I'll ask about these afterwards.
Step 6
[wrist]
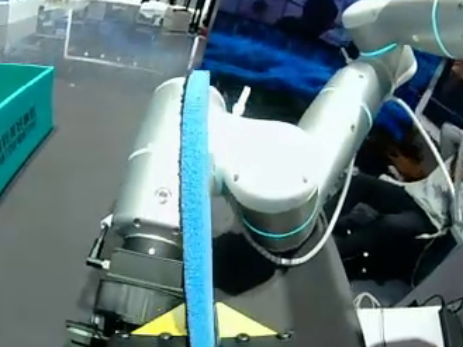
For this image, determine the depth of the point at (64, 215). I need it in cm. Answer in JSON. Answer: {"value_cm": 40.0}
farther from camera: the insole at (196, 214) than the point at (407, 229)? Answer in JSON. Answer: {"value": false}
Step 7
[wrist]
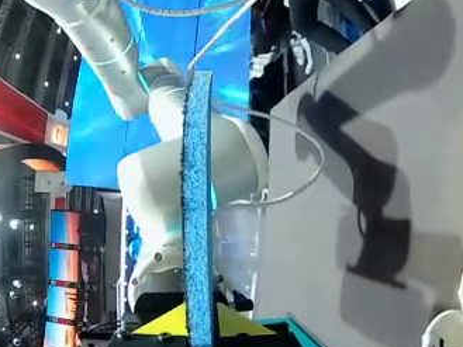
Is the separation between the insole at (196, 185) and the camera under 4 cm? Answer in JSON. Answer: {"value": false}
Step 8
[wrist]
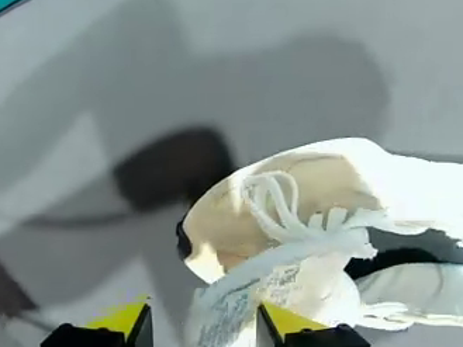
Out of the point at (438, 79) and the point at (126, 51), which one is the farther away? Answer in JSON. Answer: {"value": "point at (126, 51)"}
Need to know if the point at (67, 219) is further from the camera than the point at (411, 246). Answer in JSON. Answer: {"value": true}
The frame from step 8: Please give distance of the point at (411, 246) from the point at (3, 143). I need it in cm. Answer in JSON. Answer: {"value_cm": 43.2}
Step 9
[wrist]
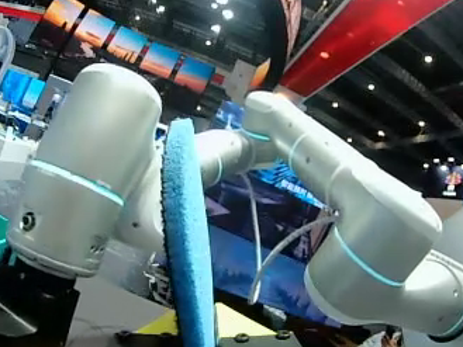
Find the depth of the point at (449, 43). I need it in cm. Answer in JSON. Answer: {"value_cm": 344.8}
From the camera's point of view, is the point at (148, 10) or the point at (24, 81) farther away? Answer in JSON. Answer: {"value": "point at (148, 10)"}
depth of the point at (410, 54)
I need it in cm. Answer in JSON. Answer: {"value_cm": 427.6}
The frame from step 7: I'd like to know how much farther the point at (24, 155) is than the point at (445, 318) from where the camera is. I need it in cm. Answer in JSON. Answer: {"value_cm": 494.8}
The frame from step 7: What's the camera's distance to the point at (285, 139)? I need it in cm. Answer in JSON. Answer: {"value_cm": 85.8}
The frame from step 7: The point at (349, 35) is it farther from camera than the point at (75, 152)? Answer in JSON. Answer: {"value": false}
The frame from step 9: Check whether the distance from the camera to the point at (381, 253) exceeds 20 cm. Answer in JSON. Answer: {"value": true}
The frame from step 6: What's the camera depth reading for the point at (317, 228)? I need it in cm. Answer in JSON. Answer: {"value_cm": 57.0}
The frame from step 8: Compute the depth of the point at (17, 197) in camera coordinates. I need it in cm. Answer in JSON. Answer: {"value_cm": 27.6}
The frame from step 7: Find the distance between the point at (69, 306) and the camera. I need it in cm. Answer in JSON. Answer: {"value_cm": 549.9}
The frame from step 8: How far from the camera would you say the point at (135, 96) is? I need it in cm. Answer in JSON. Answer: {"value_cm": 24.2}
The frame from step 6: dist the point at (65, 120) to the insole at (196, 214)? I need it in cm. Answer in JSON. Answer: {"value_cm": 65.1}
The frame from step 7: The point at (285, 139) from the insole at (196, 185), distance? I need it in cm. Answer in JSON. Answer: {"value_cm": 79.9}
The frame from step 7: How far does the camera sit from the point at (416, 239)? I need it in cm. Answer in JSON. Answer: {"value_cm": 34.0}
